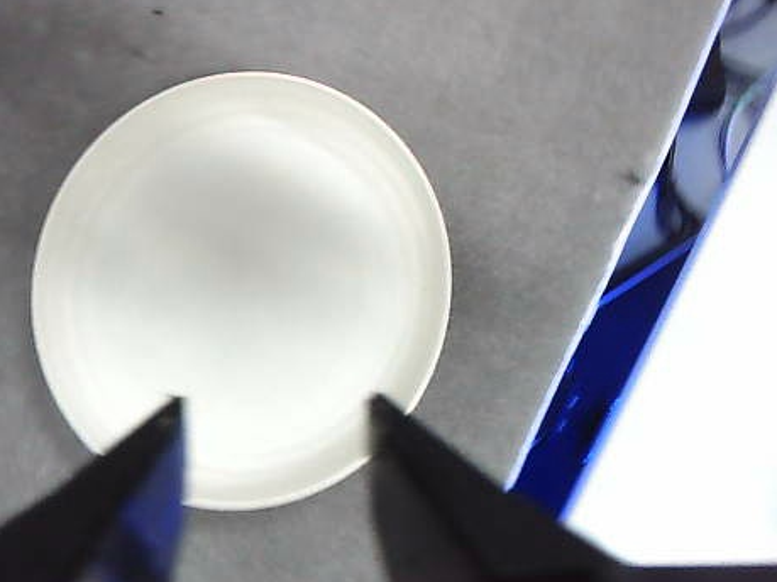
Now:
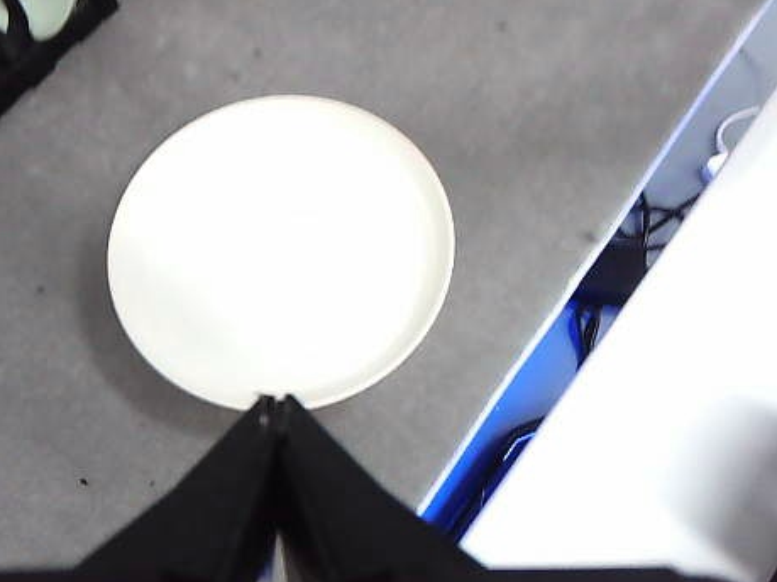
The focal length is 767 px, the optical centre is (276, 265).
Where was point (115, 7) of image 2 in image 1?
out of view
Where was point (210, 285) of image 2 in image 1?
[164, 345]
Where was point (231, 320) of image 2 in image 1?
[197, 386]
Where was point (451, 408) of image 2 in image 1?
[485, 447]
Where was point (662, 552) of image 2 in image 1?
out of view
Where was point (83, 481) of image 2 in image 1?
out of view
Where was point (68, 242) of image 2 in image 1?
out of view
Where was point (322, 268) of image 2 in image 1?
[291, 298]
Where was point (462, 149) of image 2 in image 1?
[442, 87]
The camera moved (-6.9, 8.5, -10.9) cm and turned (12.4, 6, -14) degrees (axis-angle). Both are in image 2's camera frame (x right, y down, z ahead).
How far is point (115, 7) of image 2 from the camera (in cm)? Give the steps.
In image 1: out of view, so can't triangulate
Depth by eye: about 55.5 cm
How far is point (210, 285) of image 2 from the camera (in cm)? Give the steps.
In image 1: (164, 345)
Lens distortion: small
With the camera's turn undone = (164, 345) rotated by (-12.4, -6, 14) degrees = (36, 479)
Disparity in y = 479 - 285 = 194 px
Pixels from centre = 479 - 265 = 214 px
Depth = (focal length * move down - pixels from centre * move ahead) / disparity = (767 * 8.5 - 214 * (-10.9)) / 194 = (6519.5 - (-2332.6)) / 194 = 8852.1 / 194 = 45.6 cm
